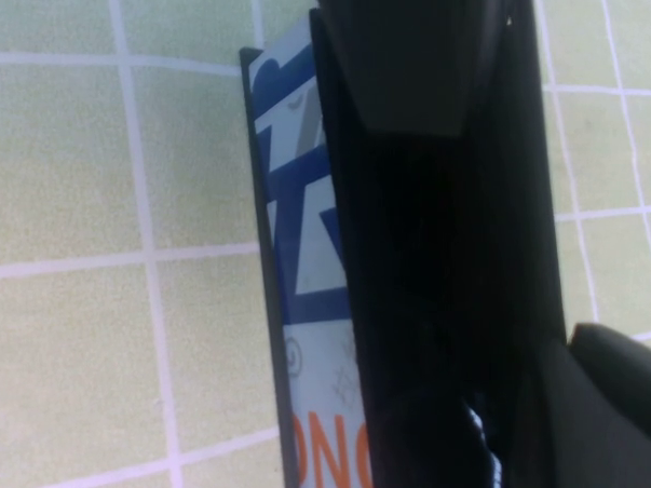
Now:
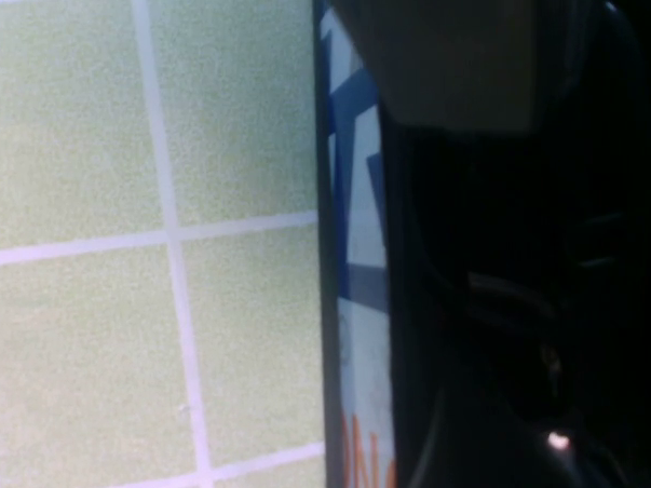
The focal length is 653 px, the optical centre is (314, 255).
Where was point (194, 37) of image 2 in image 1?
[167, 105]
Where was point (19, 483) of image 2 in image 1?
[10, 475]
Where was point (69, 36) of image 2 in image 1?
[68, 94]
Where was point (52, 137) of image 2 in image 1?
[51, 173]
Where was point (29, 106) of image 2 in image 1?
[33, 146]
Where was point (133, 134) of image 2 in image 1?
[118, 175]
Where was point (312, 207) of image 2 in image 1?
[252, 240]
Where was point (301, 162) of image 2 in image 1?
[247, 205]
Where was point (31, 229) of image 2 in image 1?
[30, 247]
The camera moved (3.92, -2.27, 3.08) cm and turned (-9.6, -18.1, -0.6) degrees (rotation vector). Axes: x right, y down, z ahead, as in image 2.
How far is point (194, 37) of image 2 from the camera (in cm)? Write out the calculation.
In image 1: (167, 105)
Lens distortion: small
With the camera's turn undone = (167, 105) rotated by (9.6, 18.1, 0.6) degrees = (376, -13)
Shift in x = 376 − 194 = 182 px
Pixels from centre = 376 − 314 = 62 px
Depth = (focal length × move right − pixels from centre × move ahead) / shift = (653 × 3.92 − 62 × 3.08) / 182 = (2559.76 − 190.96) / 182 = 2368.8 / 182 = 13.0 cm
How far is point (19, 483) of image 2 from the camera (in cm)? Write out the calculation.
In image 1: (10, 475)
Lens distortion: small
With the camera's turn undone = (10, 475) rotated by (9.6, 18.1, 0.6) degrees = (241, 343)
Shift in x = 241 − 19 = 222 px
Pixels from centre = 241 − 314 = -73 px
Depth = (focal length × move right − pixels from centre × move ahead) / shift = (653 × 3.92 − (-73) × 3.08) / 222 = (2559.76 − (-224.84)) / 222 = 2784.6 / 222 = 12.5 cm
